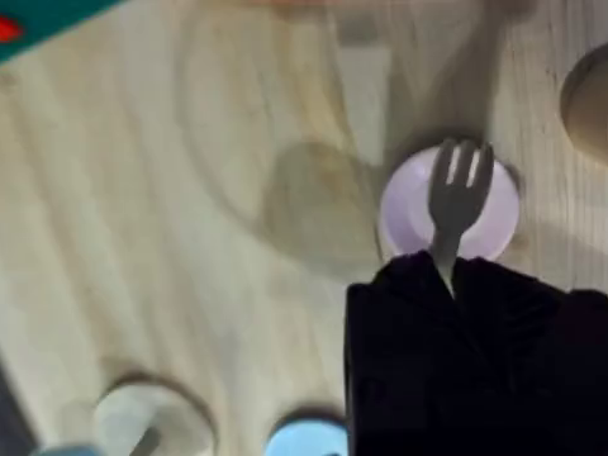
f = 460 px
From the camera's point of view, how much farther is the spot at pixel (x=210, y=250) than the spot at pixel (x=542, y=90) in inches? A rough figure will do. 3
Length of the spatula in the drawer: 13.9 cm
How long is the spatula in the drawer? The spatula in the drawer is 13.9 cm long.
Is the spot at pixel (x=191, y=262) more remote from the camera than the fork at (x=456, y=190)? yep
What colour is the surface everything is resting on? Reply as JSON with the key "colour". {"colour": "light brown"}
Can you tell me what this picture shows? A dark gripper is over a pale wooden surface, with a grey fork above a small pinkish plate and a few other round objects nearby.
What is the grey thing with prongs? A fork
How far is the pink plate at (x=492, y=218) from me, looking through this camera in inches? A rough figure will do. 10
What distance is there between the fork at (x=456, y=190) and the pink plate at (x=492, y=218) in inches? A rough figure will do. 4
